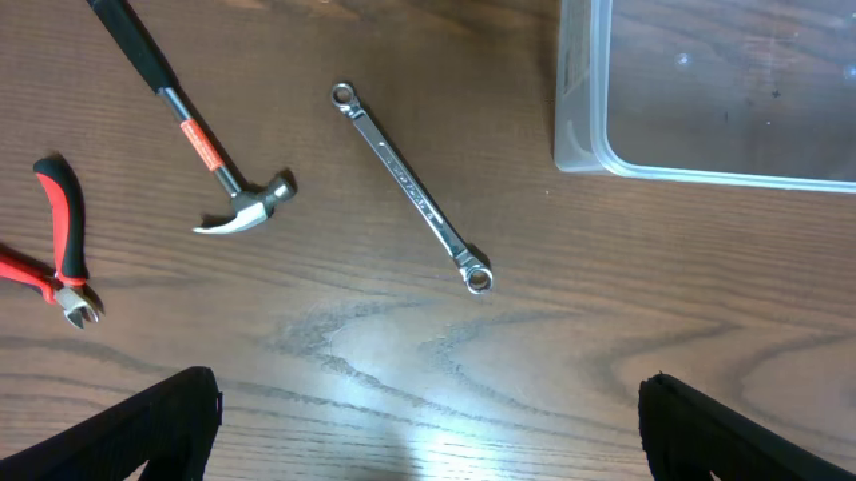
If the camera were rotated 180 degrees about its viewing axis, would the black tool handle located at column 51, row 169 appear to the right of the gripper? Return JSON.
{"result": "yes"}
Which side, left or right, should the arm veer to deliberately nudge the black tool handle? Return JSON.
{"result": "left"}
